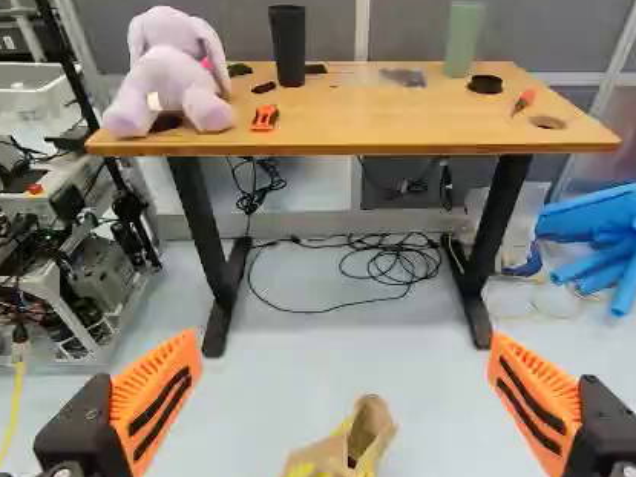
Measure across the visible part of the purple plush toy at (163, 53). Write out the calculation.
Actual size ≈ 21.2 cm
Opposite edges: (161, 7), (167, 114)
Size in pixels = √((167 - 161)² + (114 - 7)²) = 107 px
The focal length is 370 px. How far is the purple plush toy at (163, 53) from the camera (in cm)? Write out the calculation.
Depth = focal length · actual size / size in pixels = 370 · 21.2 / 107 = 73.3 cm
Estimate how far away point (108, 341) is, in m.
1.094
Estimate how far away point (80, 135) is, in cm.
101.1
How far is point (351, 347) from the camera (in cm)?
118.4
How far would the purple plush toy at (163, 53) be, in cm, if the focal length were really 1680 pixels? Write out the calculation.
Depth = focal length · actual size / size in pixels = 1680 · 21.2 / 107 = 332.9 cm
